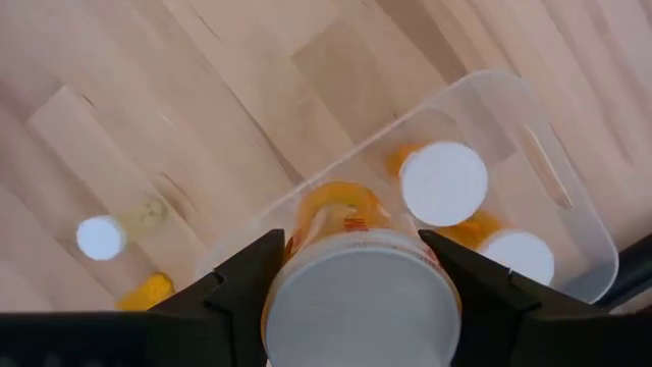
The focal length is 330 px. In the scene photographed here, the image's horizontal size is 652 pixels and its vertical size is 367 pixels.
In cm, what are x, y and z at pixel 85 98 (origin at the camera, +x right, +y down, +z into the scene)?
(-17.2, -6.3, 23.6)

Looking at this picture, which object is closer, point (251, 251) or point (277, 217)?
point (251, 251)

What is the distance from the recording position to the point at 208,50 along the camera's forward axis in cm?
22.9

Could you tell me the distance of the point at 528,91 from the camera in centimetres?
23.2

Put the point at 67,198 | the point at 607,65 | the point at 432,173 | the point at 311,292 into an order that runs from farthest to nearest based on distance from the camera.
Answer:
the point at 67,198, the point at 607,65, the point at 432,173, the point at 311,292

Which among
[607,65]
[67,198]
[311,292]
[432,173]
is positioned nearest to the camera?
[311,292]

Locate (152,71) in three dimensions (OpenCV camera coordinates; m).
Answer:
(-0.121, -0.080, 0.232)

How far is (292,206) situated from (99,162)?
14.8 centimetres

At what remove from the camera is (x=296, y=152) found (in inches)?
9.51

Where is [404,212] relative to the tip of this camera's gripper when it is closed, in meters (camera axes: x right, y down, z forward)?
(0.050, 0.001, 0.140)

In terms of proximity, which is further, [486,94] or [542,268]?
[486,94]

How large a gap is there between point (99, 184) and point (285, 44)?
0.17 metres

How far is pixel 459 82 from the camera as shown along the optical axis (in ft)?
0.76

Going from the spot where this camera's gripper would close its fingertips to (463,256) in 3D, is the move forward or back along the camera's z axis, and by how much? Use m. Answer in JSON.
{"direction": "back", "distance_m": 0.025}

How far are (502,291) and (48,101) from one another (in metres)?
0.30

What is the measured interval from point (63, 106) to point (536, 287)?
0.30m

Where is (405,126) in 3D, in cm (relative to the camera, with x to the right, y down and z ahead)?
(5.9, -4.2, 23.7)

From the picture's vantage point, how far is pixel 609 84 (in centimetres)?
23.0

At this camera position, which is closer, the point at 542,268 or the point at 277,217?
the point at 542,268

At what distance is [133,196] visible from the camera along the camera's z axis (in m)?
0.25

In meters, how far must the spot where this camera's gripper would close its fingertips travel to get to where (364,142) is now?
0.14

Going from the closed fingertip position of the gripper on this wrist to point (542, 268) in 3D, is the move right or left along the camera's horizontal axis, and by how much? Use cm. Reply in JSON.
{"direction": "right", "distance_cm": 11.1}

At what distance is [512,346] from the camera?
2.43 inches

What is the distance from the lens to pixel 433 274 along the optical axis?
0.223 feet

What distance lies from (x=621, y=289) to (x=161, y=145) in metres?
0.36

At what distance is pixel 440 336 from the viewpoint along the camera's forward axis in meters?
0.07

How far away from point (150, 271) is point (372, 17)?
0.25 meters
